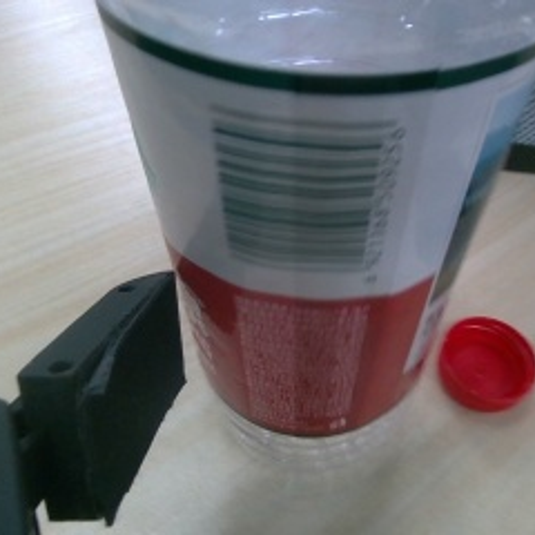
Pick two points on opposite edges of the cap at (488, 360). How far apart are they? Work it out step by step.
Physical size ≈ 3.3 cm
Edges: (488, 317), (488, 411)
Size in pixels = 411 - 317 = 94 px
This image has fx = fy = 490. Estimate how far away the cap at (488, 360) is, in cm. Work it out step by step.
Distance from the camera = focal length * physical size / size in pixels = 490 * 3.3 / 94 = 17.2 cm
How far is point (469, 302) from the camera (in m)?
0.194
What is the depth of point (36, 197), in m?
0.218
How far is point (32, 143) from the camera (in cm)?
24.2
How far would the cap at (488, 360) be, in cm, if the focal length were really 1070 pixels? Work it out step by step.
Distance from the camera = focal length * physical size / size in pixels = 1070 * 3.3 / 94 = 37.6 cm
